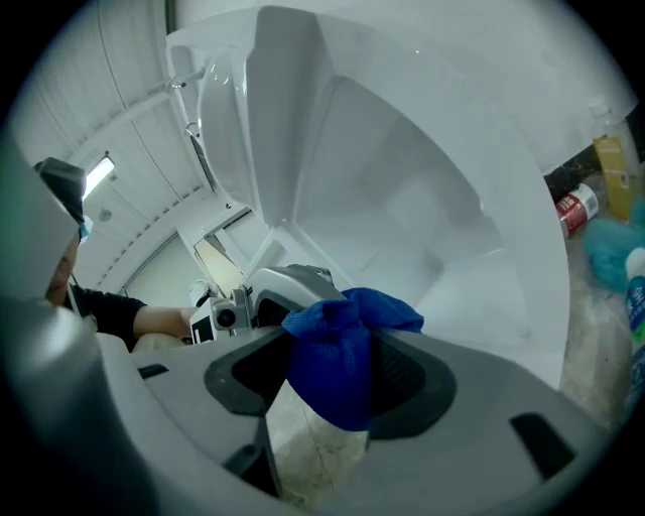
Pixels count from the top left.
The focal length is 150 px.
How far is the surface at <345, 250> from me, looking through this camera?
28.6 centimeters.
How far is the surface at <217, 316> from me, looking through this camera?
12.3 centimeters.
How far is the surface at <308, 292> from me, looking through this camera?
9.2 centimeters.
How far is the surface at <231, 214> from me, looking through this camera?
74.0 centimeters.
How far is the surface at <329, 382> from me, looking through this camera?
7.1 centimeters.
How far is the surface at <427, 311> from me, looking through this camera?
23.7 centimeters.
